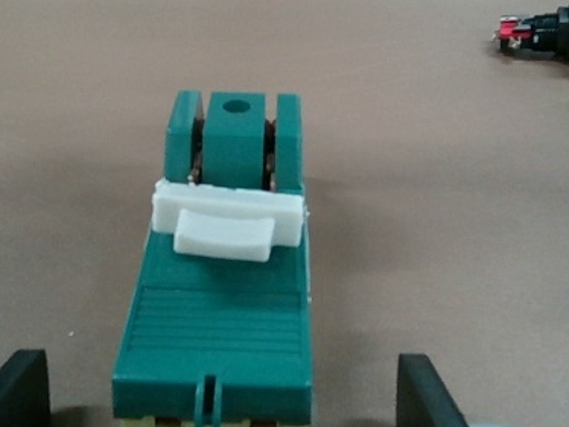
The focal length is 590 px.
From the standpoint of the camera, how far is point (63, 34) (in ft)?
1.145

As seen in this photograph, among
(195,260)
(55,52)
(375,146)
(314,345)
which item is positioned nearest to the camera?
(195,260)

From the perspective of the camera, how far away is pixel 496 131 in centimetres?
27.3

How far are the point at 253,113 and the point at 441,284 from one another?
0.081m

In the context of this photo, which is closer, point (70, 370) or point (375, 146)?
point (70, 370)

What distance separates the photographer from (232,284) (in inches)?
5.71

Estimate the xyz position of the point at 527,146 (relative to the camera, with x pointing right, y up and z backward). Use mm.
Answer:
(108, 30, -264)

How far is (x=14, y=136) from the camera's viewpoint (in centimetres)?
25.4

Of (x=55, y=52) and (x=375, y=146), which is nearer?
(x=375, y=146)

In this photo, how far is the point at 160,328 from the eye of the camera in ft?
0.440

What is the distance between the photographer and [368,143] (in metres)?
0.260

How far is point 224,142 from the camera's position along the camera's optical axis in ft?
0.553

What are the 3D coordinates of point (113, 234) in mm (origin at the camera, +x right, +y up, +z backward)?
(-60, -7, -205)

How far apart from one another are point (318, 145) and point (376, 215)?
0.051m

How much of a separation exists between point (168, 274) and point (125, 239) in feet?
0.207

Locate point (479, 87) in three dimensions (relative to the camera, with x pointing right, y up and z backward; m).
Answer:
(0.103, 0.067, -0.309)

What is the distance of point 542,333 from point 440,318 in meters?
0.029

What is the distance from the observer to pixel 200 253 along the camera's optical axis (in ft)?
0.446

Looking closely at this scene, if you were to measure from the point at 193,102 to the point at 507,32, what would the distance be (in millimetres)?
235

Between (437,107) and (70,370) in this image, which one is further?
(437,107)

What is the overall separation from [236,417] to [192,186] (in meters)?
0.055

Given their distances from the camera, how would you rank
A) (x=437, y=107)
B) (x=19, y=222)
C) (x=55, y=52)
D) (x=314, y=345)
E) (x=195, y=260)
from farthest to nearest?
(x=55, y=52) > (x=437, y=107) > (x=19, y=222) > (x=314, y=345) > (x=195, y=260)

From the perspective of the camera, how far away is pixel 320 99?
0.956ft
